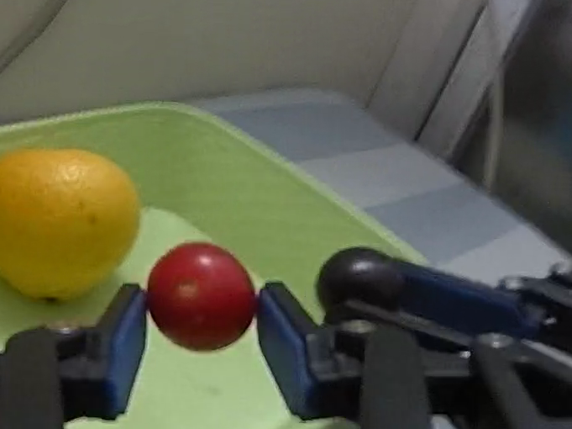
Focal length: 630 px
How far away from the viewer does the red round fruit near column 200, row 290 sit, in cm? I'd estimate 14.8 cm.
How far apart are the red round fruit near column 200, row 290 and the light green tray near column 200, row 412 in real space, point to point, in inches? That's roughly 3.9 in.
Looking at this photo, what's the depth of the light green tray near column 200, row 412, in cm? Maybe 22.4 cm.
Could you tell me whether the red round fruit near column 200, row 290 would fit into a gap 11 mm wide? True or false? false
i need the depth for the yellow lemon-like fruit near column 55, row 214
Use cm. The depth is 21.9 cm.
